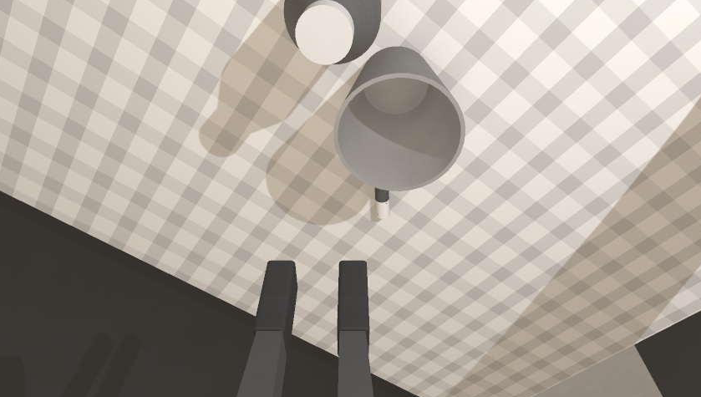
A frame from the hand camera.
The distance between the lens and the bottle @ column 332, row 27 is 222mm.
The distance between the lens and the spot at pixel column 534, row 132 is 403mm.
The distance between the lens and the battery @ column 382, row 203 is 444mm.
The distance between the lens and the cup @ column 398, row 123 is 386mm.
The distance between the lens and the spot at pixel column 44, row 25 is 375mm.
